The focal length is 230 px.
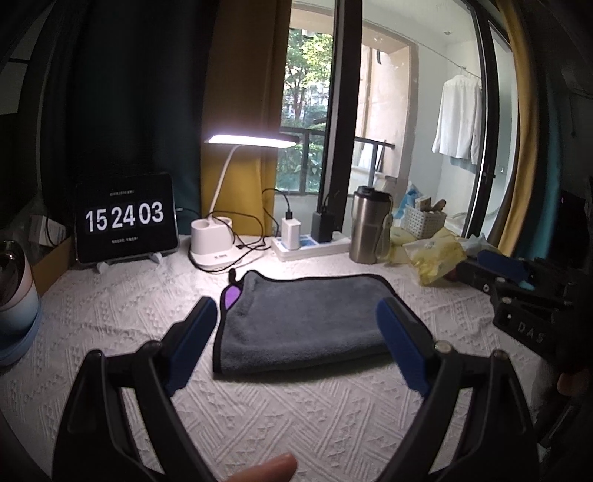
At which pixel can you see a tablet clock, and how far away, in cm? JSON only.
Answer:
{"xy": [126, 218], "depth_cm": 38.7}

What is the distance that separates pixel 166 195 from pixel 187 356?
18.20 inches

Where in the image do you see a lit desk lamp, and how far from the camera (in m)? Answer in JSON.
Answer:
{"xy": [213, 241], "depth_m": 0.453}

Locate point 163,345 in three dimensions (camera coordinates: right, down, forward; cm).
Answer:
(-5.1, 4.1, 7.0)

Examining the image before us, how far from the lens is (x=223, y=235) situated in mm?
466

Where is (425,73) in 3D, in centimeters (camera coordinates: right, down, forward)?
(142.1, -179.2, 165.5)

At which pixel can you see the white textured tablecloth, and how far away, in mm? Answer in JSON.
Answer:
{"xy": [122, 319], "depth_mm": 253}

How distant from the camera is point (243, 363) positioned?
0.222 metres

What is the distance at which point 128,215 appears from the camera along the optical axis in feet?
1.279

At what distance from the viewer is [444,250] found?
382 mm

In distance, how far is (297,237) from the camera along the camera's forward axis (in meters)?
0.477

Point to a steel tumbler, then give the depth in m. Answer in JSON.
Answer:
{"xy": [369, 230], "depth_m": 0.464}

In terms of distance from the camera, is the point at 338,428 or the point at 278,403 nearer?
the point at 338,428

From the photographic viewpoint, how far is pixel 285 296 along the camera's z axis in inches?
14.11

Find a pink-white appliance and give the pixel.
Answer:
(15,297)

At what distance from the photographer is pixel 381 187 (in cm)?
221.2

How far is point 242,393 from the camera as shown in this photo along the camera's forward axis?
200 mm

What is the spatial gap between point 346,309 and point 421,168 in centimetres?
243.4

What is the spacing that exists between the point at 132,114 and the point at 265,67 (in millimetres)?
310

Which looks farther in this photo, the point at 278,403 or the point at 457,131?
the point at 457,131

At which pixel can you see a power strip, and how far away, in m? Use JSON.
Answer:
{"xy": [311, 244], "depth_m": 0.515}

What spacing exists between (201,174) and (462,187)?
2.401m

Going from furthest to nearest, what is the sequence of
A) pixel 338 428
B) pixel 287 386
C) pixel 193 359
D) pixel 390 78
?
1. pixel 390 78
2. pixel 287 386
3. pixel 338 428
4. pixel 193 359
